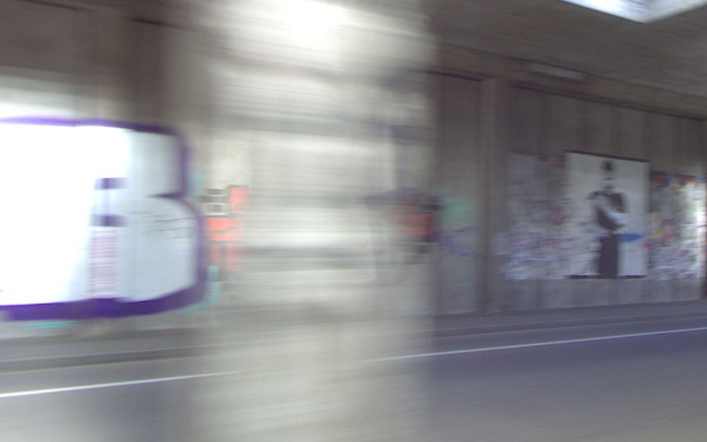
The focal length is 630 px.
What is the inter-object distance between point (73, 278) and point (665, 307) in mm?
11278

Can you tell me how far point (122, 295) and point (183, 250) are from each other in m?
1.08

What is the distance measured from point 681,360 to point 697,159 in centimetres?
970

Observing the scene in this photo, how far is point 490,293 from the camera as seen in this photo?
1221 cm

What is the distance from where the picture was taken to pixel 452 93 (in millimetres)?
12157

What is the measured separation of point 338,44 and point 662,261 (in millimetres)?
15110

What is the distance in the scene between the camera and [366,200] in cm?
195

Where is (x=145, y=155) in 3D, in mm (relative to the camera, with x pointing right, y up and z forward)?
(-3096, 951, 9800)

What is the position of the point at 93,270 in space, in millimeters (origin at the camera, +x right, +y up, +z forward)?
(-3638, -683, 9246)

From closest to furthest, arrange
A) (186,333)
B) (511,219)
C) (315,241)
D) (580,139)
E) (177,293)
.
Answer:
(315,241), (186,333), (177,293), (511,219), (580,139)

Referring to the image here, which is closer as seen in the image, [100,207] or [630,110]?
[100,207]

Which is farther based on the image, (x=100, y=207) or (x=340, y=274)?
(x=100, y=207)

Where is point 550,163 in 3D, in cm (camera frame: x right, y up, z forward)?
(427, 120, 1323)

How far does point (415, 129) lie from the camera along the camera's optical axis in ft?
38.7

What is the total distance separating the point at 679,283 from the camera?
1509 cm

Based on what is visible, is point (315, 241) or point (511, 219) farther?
point (511, 219)

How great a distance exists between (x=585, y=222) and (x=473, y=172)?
3265mm

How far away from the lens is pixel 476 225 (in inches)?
487

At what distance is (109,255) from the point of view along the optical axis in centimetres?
929

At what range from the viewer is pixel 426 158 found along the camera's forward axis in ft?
38.9

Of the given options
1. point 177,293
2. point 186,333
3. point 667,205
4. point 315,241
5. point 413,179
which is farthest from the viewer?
point 667,205

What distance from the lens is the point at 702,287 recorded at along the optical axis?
1530cm

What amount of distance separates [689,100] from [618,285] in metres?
4.89
